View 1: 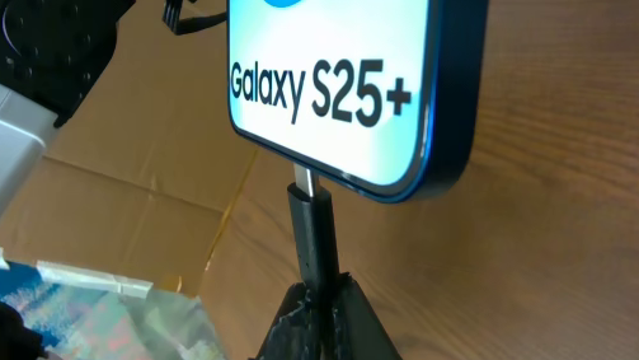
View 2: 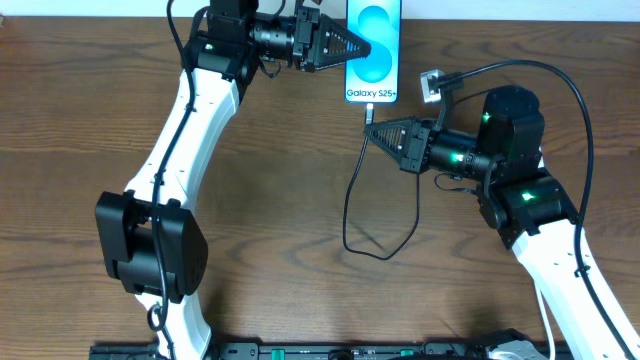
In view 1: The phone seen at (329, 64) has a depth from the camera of 2.6 in.
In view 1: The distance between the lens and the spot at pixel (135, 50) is 32.0 in.
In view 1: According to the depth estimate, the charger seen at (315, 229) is 3.5 in from the camera.
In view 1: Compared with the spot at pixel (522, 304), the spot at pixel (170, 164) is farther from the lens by 20.9 in.
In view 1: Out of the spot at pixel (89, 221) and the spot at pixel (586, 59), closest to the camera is the spot at pixel (586, 59).
